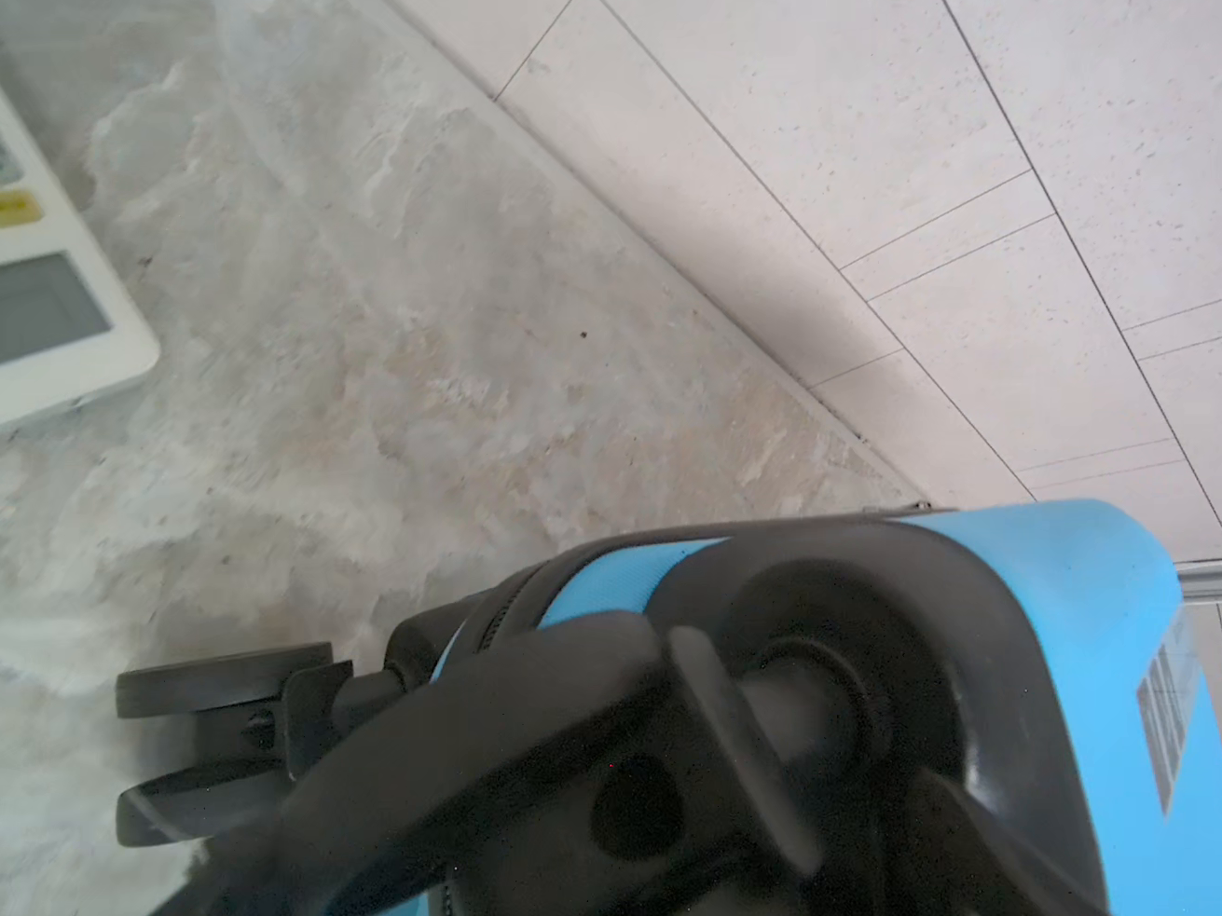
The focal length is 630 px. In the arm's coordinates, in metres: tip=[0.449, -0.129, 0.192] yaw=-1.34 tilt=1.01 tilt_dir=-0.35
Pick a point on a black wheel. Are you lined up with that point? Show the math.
Black wheel: at (196, 685)
Where the gripper would land if lowered vertically: (273, 746)
Gap right in the image ≈ -0.032 m
Gap up in the image ≈ 0.020 m
Image right, in the arm's axes = (cos(yaw), sin(yaw)) = (cos(-1.34), sin(-1.34)) = (0.229, -0.973)
Image up, in the arm's axes = (-sin(yaw), cos(yaw)) = (0.973, 0.229)
Move = gap right · image right + gap up · image up = -0.032 · (0.229, -0.973) + 0.020 · (0.973, 0.229) = (0.012, 0.036) m
New position = tip + move = (0.449, -0.129) + (0.012, 0.036) = (0.461, -0.093) m
Length of the move = √(0.012² + 0.036²) = 0.038 m
Lined up (within 0.02 m)? 0.038 ≥ 0.02, so no
